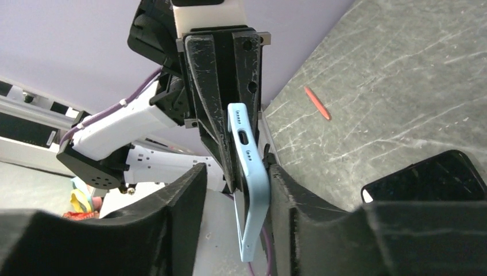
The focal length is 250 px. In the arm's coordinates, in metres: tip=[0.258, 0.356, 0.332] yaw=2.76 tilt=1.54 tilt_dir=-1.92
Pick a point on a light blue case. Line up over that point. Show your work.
Light blue case: at (239, 123)
Going straight down, the gripper lands at: (458, 247)
Gap right in the picture ≈ 0.010 m (measured parallel to the ground, though from here the point appears left of the landing spot)
Gap up in the picture ≈ 0.024 m
Picture right, in the arm's axes = (cos(yaw), sin(yaw)) = (cos(2.76), sin(2.76)) = (-0.928, 0.372)
Picture up, in the arm's axes = (-sin(yaw), cos(yaw)) = (-0.372, -0.928)
Move = gap right * picture right + gap up * picture up = 0.010 * (-0.928, 0.372) + 0.024 * (-0.372, -0.928) = (-0.018, -0.019) m
Target = tip + move = (0.258, 0.356) + (-0.018, -0.019) = (0.240, 0.337) m
Distance to move = sqrt((-0.018)^2 + (-0.019)^2) = 0.026 m
Lined up to begin with (within 0.02 m)? 0.026 >= 0.02, so no
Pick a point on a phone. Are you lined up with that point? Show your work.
Phone: at (440, 179)
Going straight down, the gripper lands at: (458, 247)
Gap right in the picture ≈ 0.020 m (measured parallel to the ground, though from here the point appears left of the landing spot)
Gap up in the picture ≈ 0.078 m
Picture right, in the arm's axes = (cos(yaw), sin(yaw)) = (cos(2.76), sin(2.76)) = (-0.928, 0.372)
Picture up, in the arm's axes = (-sin(yaw), cos(yaw)) = (-0.372, -0.928)
Move = gap right * picture right + gap up * picture up = 0.020 * (-0.928, 0.372) + 0.078 * (-0.372, -0.928) = (-0.048, -0.065) m
Target = tip + move = (0.258, 0.356) + (-0.048, -0.065) = (0.210, 0.291) m
Distance to move = sqrt((-0.048)^2 + (-0.065)^2) = 0.081 m
Lined up (within 0.02 m)? 0.081 >= 0.02, so no
